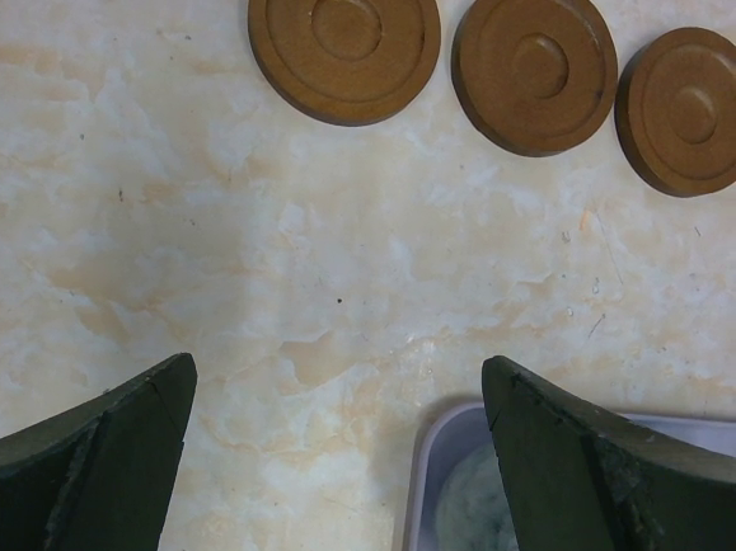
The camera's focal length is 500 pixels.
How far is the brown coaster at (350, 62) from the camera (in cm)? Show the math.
Actual span: about 10.1 cm
Edge pixels: (258, 62), (435, 62)
Span in the image = 435 - 258 = 177 px
Depth = focal length * actual span / span in the image = 500 * 10.1 / 177 = 28.5 cm
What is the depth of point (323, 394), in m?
0.28
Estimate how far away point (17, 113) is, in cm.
24.4
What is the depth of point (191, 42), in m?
0.26
